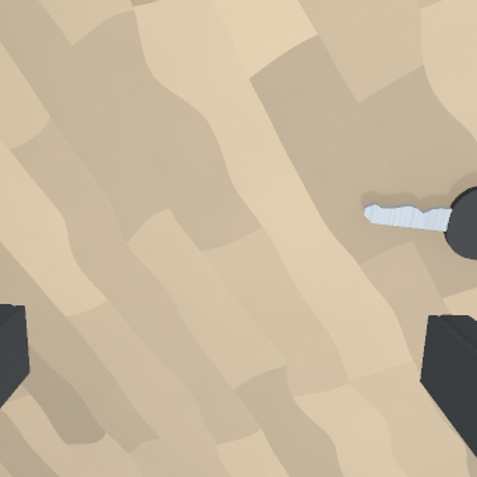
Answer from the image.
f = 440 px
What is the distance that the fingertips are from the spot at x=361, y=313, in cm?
8.0 centimetres
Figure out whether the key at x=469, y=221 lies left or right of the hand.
right
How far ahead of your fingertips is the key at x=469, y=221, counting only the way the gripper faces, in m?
0.046 metres
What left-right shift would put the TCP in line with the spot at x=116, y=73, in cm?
left 3.6 centimetres
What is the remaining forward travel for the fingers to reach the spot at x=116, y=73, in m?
0.057 metres
